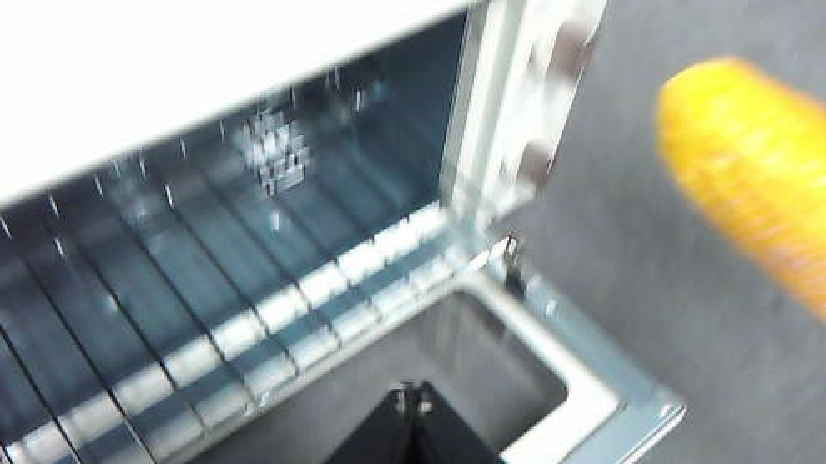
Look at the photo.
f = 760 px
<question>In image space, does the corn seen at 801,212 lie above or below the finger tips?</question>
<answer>above</answer>
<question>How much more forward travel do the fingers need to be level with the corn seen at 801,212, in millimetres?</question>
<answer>107 millimetres</answer>
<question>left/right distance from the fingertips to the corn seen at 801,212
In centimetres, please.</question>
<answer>right by 11.2 centimetres</answer>
